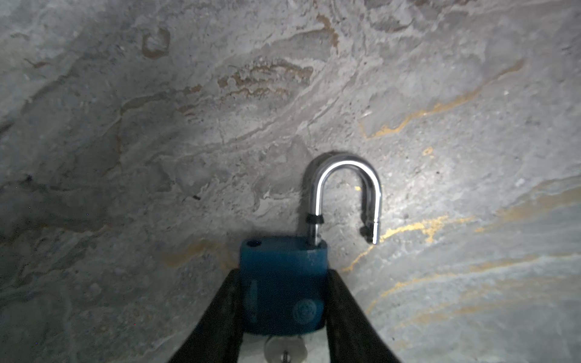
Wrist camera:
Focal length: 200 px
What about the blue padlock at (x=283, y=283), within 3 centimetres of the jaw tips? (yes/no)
yes
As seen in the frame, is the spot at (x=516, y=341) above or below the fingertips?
below
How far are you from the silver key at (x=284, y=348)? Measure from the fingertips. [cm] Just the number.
3.1
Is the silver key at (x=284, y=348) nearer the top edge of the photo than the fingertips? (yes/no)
no
